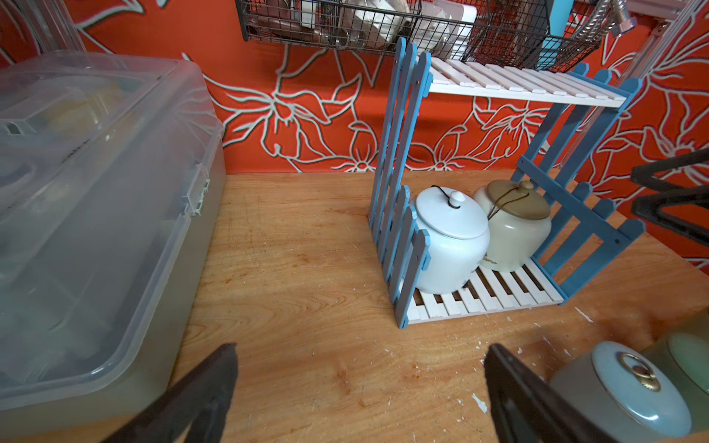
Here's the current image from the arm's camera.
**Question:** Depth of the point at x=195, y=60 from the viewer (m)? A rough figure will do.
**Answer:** 0.43 metres

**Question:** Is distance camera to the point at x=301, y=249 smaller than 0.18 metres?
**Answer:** No

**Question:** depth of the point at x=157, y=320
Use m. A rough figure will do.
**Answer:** 0.23 metres

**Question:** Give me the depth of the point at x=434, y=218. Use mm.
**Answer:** 316 millimetres

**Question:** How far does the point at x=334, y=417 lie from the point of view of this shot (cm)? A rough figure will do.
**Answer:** 27 centimetres

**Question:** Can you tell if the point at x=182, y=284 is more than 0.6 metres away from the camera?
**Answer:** No

